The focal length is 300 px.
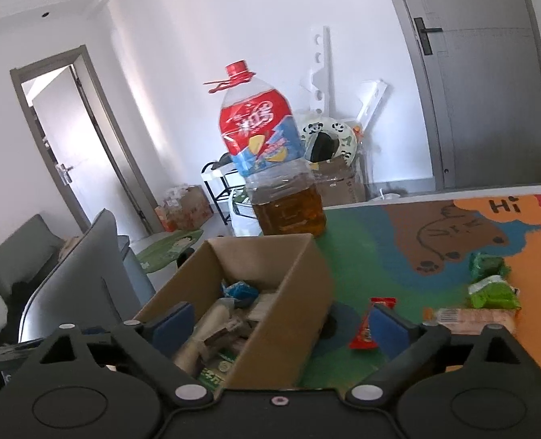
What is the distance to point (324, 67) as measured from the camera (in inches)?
63.21

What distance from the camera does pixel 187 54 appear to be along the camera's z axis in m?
1.95

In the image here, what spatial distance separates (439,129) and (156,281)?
2177 mm

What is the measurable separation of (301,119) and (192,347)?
1.46 meters

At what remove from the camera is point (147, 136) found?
8.486 feet

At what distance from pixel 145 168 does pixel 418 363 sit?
2.93 m

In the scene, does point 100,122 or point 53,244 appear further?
point 100,122

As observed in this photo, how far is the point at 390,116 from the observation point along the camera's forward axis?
5.465ft

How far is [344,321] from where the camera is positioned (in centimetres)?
31.6

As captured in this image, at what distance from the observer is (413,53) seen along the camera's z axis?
1.39m

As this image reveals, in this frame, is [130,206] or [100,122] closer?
[100,122]

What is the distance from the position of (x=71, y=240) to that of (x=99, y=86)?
4.772ft

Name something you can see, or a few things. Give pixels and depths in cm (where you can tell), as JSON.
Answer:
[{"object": "pale orange packet", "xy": [468, 317], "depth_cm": 22.3}, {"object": "colourful table mat", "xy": [392, 242], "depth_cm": 40.2}, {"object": "red packet", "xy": [364, 330]}]

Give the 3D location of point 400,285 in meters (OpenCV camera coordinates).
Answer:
(0.156, 0.078, 0.330)

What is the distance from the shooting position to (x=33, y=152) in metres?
1.73

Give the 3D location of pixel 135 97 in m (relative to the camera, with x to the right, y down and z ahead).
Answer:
(-1.233, -1.120, 2.381)

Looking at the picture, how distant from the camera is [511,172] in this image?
1.46 m
